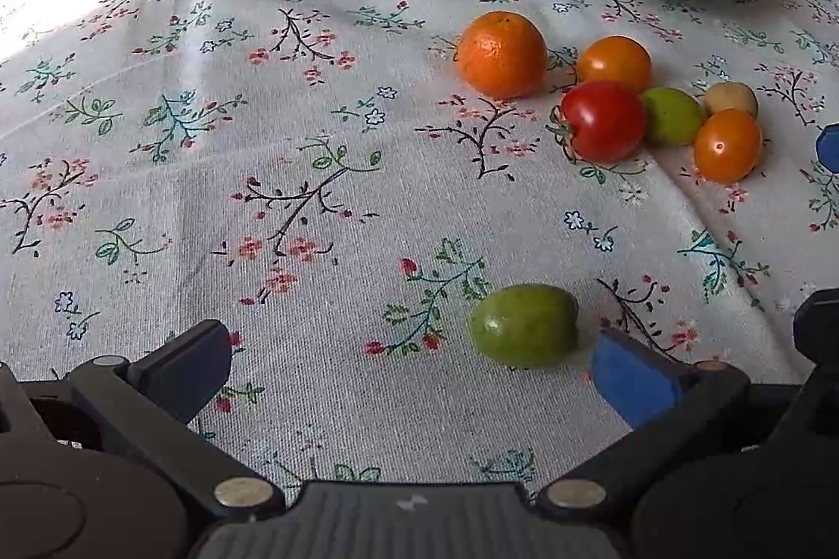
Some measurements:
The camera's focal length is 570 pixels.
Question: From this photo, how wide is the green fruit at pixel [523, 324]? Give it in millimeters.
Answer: 33mm

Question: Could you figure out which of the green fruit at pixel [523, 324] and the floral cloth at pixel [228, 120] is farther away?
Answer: the floral cloth

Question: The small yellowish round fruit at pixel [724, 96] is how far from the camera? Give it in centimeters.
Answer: 23.8cm

